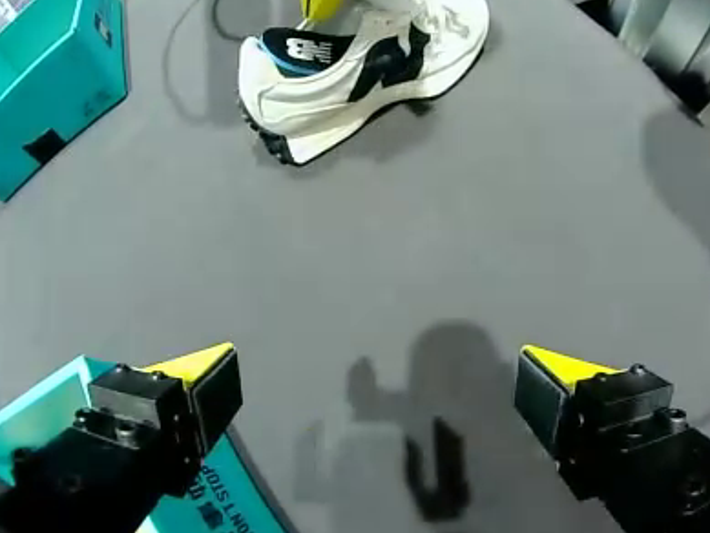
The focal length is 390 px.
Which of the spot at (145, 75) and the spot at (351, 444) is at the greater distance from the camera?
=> the spot at (145, 75)
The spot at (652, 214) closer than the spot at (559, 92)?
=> yep
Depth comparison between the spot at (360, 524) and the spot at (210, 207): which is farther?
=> the spot at (210, 207)
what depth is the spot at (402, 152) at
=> 13.8in
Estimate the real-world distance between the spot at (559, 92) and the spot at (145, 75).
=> 21.7in
